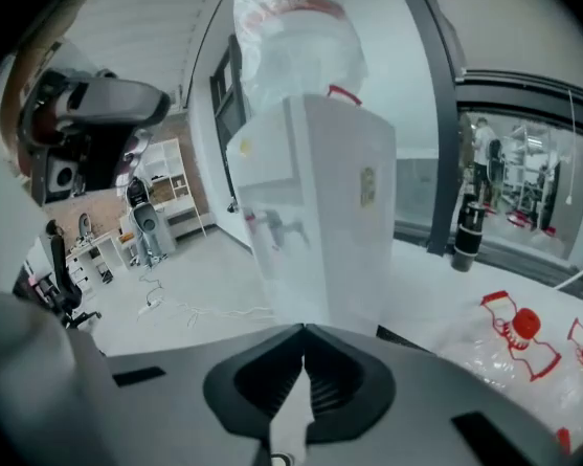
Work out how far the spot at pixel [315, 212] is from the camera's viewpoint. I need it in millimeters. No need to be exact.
190 mm
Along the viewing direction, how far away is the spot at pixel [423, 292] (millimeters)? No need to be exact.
393 mm
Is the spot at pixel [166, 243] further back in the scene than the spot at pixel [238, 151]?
Yes
